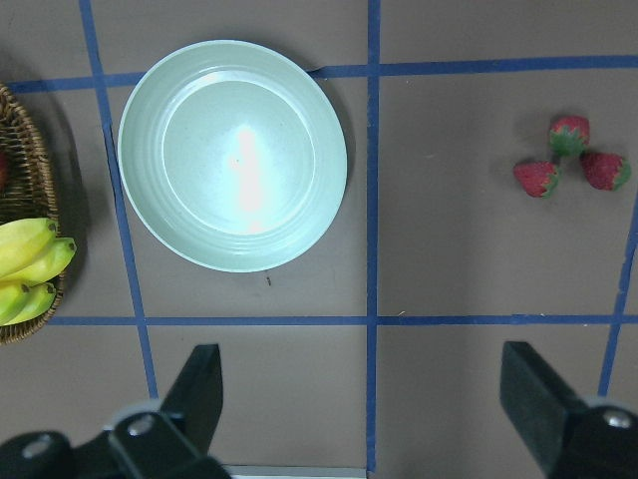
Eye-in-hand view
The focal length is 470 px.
### If I'm looking through this camera, how far away is the spot at 250,137?
Somewhere near 40.7 cm.

### For this image, determine the depth of the spot at 544,332.
Maybe 46.4 cm.

### Of the spot at 609,214 and the spot at 371,369, which lies nearer to the camera?
The spot at 609,214 sits closer.

### what depth is the spot at 358,97 at
Close to 39.7 cm.

### Find the distance between the spot at 619,457 and the spot at 371,369.
Estimated: 41.4 cm.

### Please compute the straight-line distance between the spot at 250,137 and the spot at 544,332.
Roughly 34.1 cm.

### Estimate the true distance between the spot at 358,97 and the spot at 232,189.
It's about 13.8 cm.

